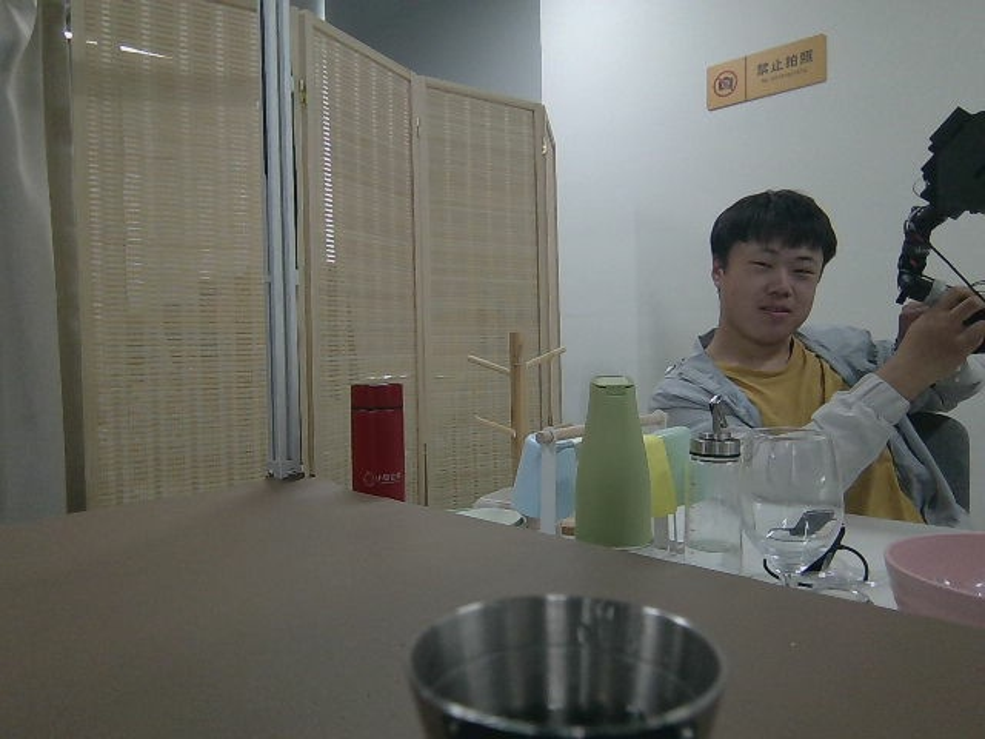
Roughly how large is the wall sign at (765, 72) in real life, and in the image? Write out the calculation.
Physical size ≈ 38.5 cm
Edges: (707, 89), (826, 56)
Size in the image = √((826 - 707)² + (89 - 56)²) = 123 px
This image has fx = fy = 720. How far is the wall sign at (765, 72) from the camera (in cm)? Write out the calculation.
Distance = focal length × physical size / size in the image = 720 × 38.5 / 123 = 225.4 cm
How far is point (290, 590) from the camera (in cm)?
48.9
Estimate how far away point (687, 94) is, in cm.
254.0
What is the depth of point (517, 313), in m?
1.95
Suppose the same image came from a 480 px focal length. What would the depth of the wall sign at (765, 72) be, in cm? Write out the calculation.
Distance = focal length × physical size / size in the image = 480 × 38.5 / 123 = 150.2 cm
